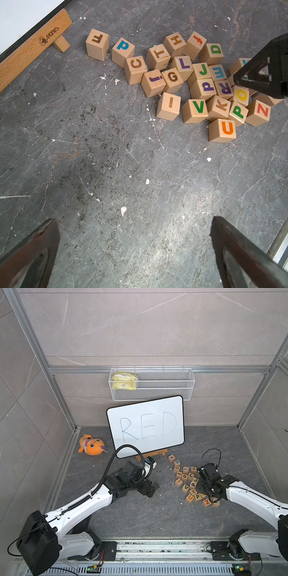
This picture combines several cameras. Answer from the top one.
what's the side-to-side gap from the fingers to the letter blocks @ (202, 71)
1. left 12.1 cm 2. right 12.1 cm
2
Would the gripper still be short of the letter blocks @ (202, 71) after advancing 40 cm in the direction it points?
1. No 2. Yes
1
